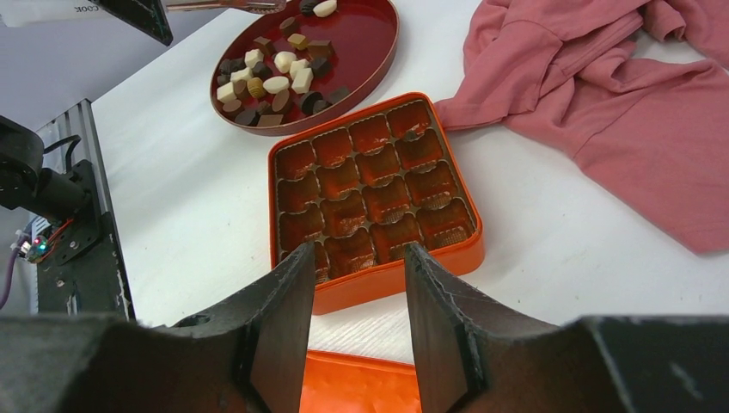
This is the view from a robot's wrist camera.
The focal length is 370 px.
Since the pink cloth at pixel [628, 112] won't move, the orange gridded tin at pixel [368, 193] must go to the right in the image to meet it.
The way the pink cloth at pixel [628, 112] must go, vertically in the frame, to land at the orange gridded tin at pixel [368, 193] is down.
